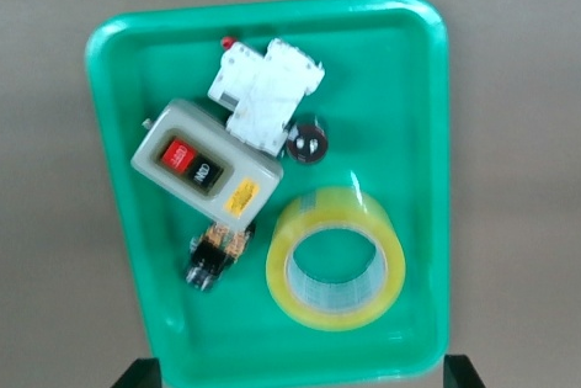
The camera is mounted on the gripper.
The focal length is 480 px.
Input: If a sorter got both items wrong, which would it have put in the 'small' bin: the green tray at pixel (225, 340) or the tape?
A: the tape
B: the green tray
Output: B
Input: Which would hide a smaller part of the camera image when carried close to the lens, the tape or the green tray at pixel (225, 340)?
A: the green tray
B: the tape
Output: B
